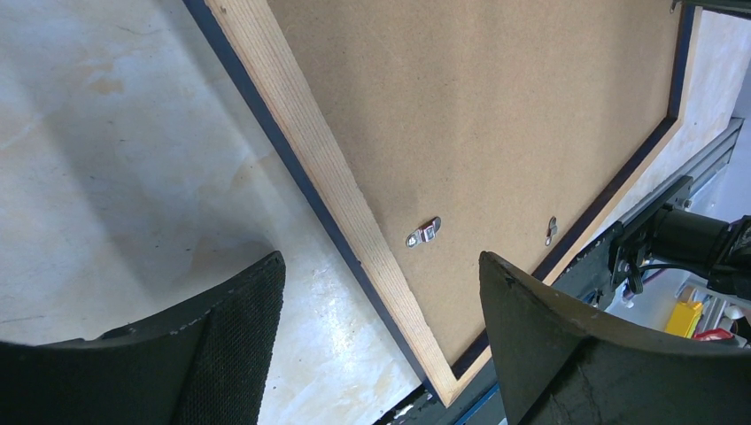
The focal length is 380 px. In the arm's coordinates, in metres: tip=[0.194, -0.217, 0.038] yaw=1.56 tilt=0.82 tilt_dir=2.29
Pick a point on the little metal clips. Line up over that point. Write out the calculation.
Little metal clips: at (423, 233)
Going straight down, the gripper lands at: (356, 246)
Offset right in the picture ≈ 0.045 m
Offset up in the picture ≈ -0.008 m (as if seen from straight overhead; perspective puts the point's pixel above the landing spot)
Picture right, in the arm's axes = (cos(yaw), sin(yaw)) = (cos(1.56), sin(1.56)) = (0.011, 1.000)
Picture up, in the arm's axes = (-sin(yaw), cos(yaw)) = (-1.000, 0.011)
Move = offset right × picture right + offset up × picture up = 0.045 × (0.011, 1.000) + (-0.008) × (-1.000, 0.011) = (0.008, 0.045) m
Target = tip + move = (0.194, -0.217) + (0.008, 0.045) = (0.202, -0.172) m
Length of the move = √(0.008² + 0.045²) = 0.046 m
Already lined up (within 0.02 m)? 0.046 ≥ 0.02, so no
